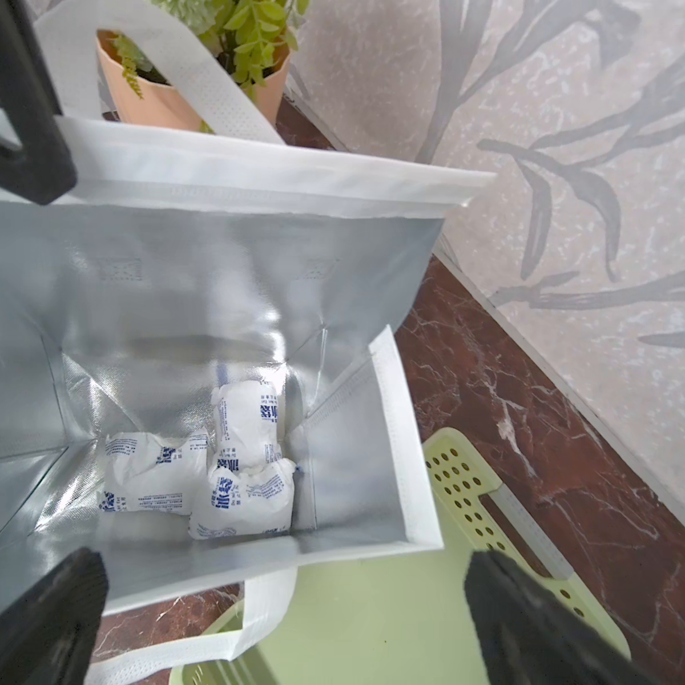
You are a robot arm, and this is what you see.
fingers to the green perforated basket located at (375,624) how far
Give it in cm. Close to 32.9 centimeters.
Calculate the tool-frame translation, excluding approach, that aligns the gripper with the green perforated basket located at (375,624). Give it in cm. Move 8.1 centimeters to the right and 28.3 centimeters down.
